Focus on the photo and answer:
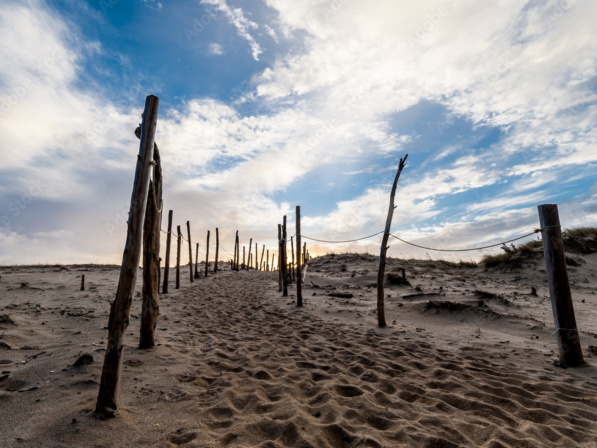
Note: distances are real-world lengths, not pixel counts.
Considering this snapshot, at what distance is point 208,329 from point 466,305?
573 centimetres

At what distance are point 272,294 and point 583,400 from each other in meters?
9.90

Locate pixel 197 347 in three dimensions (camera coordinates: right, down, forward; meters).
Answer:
(-1.64, 2.00, 4.96)

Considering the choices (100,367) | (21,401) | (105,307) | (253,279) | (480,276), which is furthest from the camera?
(253,279)

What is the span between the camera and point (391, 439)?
244cm

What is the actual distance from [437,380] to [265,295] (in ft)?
28.8

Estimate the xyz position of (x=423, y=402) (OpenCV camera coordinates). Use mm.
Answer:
(1231, 1768, 3100)

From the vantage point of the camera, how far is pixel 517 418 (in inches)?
111

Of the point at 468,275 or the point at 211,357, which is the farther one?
the point at 468,275

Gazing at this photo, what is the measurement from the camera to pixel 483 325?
6.39m

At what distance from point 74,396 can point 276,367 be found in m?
2.20

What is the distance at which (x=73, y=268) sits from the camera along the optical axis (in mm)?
19065

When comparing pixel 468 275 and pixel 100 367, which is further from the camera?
pixel 468 275

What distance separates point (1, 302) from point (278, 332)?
712cm

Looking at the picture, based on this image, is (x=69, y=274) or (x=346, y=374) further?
(x=69, y=274)

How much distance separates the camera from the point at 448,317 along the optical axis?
695 centimetres

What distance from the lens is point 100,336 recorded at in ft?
15.9

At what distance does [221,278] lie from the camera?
1818 cm

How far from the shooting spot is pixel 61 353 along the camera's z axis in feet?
12.9

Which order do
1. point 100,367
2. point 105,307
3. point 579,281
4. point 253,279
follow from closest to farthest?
point 100,367 → point 105,307 → point 579,281 → point 253,279

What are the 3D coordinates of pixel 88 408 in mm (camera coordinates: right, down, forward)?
(-1840, 1621, 2664)

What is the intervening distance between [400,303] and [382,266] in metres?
2.55

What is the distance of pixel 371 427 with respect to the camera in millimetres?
2625
